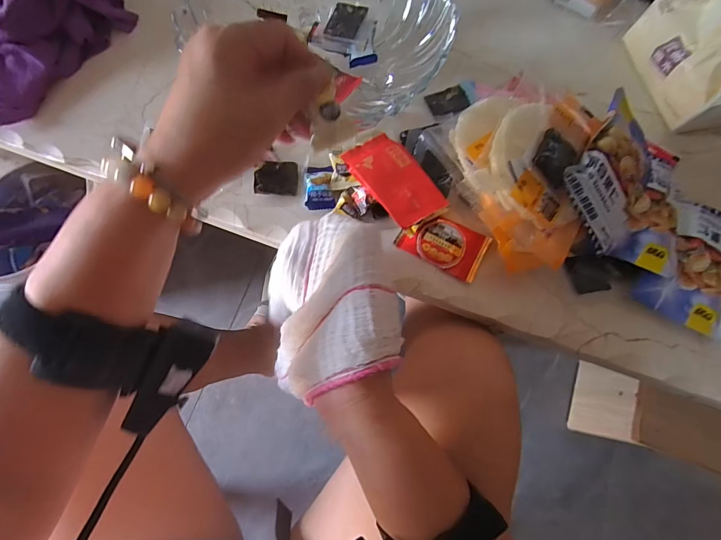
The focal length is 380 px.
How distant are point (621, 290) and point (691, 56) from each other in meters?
0.240

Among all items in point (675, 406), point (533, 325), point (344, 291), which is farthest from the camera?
point (675, 406)

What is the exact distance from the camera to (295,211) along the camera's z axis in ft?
1.219

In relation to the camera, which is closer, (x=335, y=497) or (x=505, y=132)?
(x=505, y=132)

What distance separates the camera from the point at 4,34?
34.9 centimetres

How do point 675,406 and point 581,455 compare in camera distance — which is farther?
point 581,455

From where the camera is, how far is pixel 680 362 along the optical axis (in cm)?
35.3

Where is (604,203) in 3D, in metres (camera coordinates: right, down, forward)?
(0.193, -0.053, 0.318)

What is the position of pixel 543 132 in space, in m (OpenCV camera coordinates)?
(0.148, -0.112, 0.321)

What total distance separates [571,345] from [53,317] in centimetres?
38.5

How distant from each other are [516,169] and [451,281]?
0.110 m

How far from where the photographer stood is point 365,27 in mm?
375

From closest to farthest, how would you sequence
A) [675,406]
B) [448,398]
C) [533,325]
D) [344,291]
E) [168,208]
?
[168,208] < [344,291] < [448,398] < [533,325] < [675,406]

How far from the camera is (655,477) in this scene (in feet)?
2.470

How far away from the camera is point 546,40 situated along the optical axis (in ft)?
1.478

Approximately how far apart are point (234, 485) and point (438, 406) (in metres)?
0.580

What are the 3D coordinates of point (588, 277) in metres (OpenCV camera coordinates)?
(0.206, 0.006, 0.362)

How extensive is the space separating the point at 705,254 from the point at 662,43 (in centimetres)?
21.7

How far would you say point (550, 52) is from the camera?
443 mm

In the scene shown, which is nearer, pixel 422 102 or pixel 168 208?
pixel 168 208

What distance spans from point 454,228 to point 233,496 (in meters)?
0.654

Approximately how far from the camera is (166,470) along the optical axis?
366 millimetres

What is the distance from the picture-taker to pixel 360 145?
0.378 m
